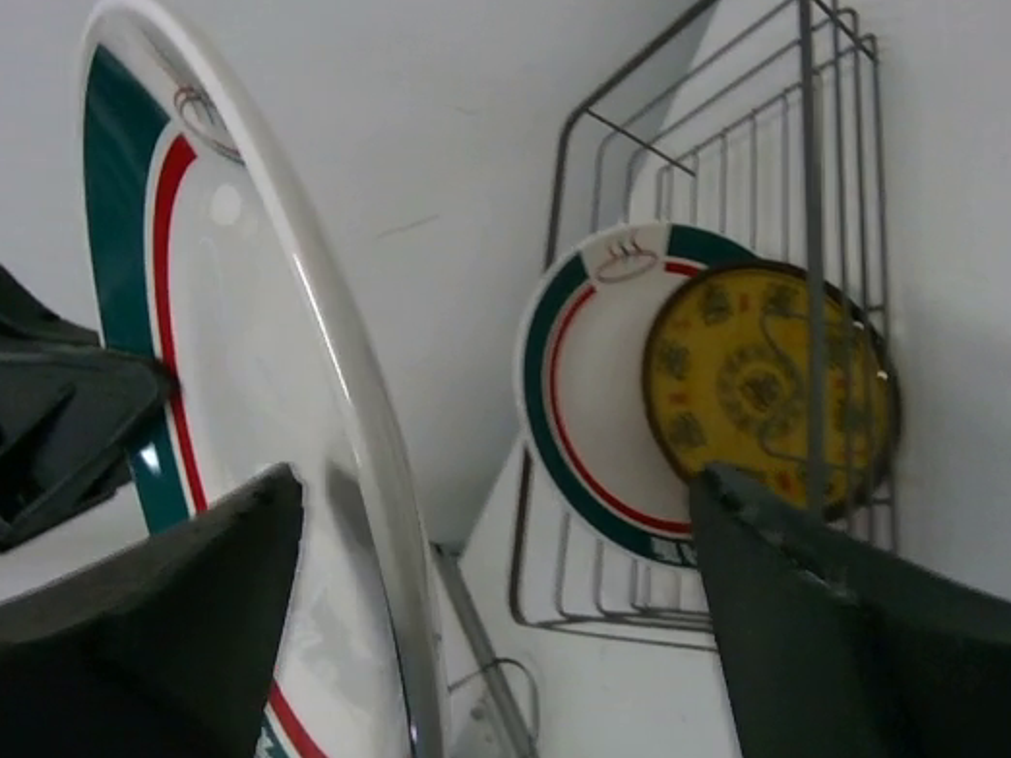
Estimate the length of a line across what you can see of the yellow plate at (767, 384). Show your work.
True size: about 14.3 cm
Edges: (644, 349), (899, 414)
Apparent size = sqrt((899 - 644)^2 + (414 - 349)^2) = 263 px
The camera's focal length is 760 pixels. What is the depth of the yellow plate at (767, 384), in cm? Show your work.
Distance = focal length * true size / apparent size = 760 * 14.3 / 263 = 41.3 cm
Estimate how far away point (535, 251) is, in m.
0.829
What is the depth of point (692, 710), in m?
0.488
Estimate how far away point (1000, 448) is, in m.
0.362
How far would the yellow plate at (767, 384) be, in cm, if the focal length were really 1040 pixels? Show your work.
Distance = focal length * true size / apparent size = 1040 * 14.3 / 263 = 56.5 cm
